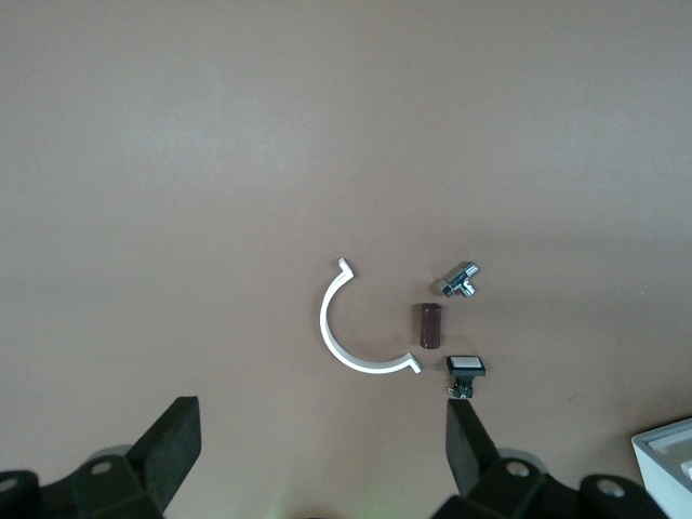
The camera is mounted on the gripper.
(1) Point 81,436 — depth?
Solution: 0.671 metres.
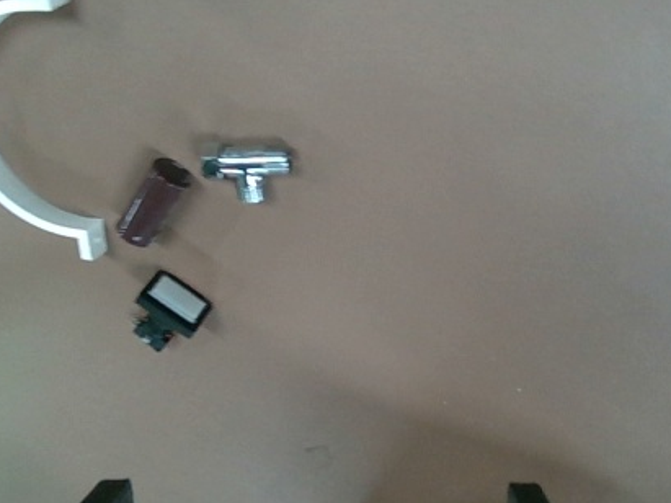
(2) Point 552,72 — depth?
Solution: 0.384 metres.
